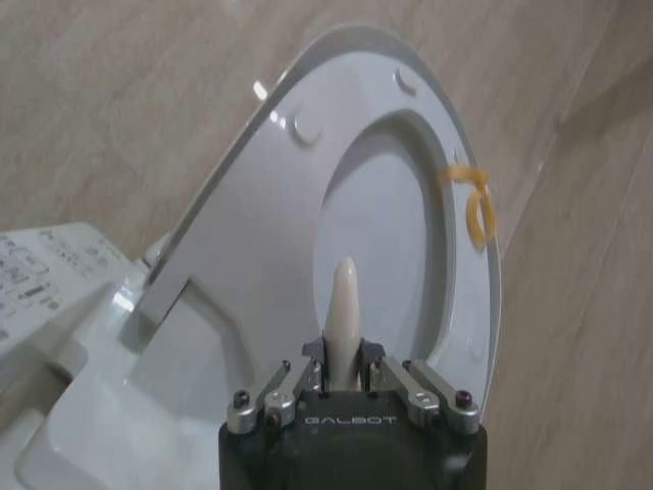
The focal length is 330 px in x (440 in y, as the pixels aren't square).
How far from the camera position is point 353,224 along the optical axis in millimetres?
451

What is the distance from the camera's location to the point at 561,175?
3.111 ft

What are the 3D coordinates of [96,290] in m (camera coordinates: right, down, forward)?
(-0.206, 0.028, 0.296)

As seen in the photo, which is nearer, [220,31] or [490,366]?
[490,366]

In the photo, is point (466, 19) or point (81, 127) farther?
point (466, 19)

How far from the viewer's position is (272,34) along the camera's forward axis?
67.2 cm

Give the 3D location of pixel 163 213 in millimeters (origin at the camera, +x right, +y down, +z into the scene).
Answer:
(-273, -44, 556)

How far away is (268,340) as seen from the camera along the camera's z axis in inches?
13.28

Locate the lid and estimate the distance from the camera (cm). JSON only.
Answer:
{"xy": [255, 204], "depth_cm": 31.9}

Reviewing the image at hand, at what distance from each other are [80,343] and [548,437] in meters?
0.742

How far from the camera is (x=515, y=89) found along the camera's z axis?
98.3cm

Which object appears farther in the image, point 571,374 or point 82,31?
point 571,374

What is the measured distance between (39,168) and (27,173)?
1.4cm

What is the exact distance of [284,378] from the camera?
145 millimetres

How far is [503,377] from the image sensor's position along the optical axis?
29.71 inches

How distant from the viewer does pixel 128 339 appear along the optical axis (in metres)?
0.320

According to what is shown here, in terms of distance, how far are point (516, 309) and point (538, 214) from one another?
0.836 ft

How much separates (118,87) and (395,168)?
0.453 metres
